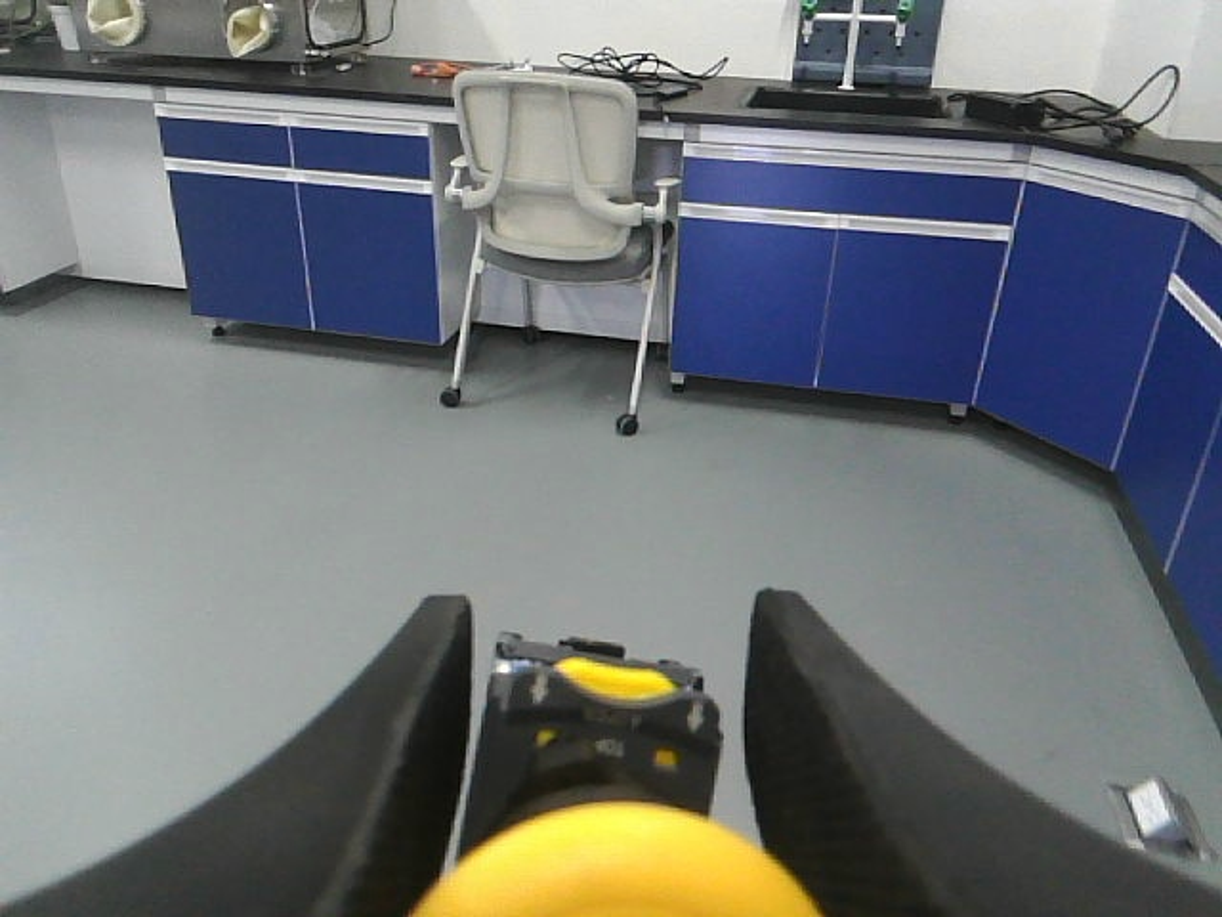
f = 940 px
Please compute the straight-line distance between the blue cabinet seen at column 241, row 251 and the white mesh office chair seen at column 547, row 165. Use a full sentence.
The Euclidean distance from the blue cabinet seen at column 241, row 251 to the white mesh office chair seen at column 547, row 165 measures 1052 millimetres.
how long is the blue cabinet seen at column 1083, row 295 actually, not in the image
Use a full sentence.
The overall length of the blue cabinet seen at column 1083, row 295 works out to 573 millimetres.
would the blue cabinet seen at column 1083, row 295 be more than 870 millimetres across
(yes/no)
no
